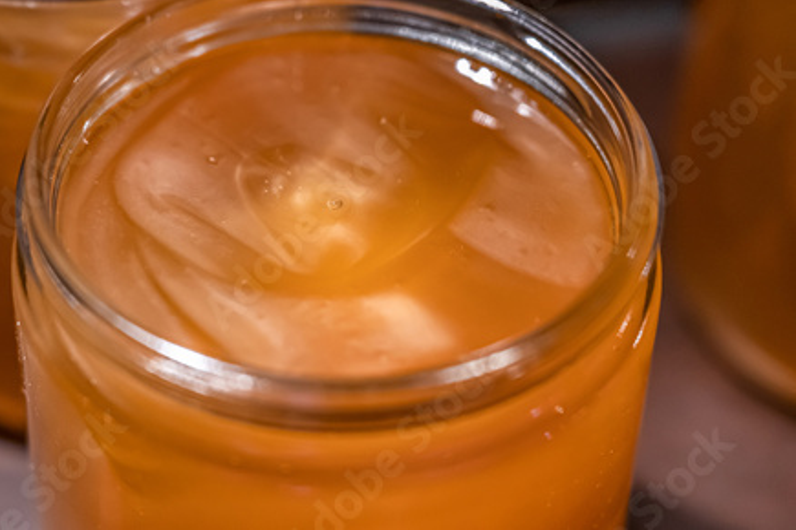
The surface at (516, 379) lies at a distance from the glass jar seen at (339, 265) of about 0.034 m.
From where the picture was taken, the glass jar seen at (339, 265) is about 0.285 m away.
The picture puts the surface at (516, 379) at a depth of 0.260 m.
The depth of the surface at (269, 21) is 0.319 m.
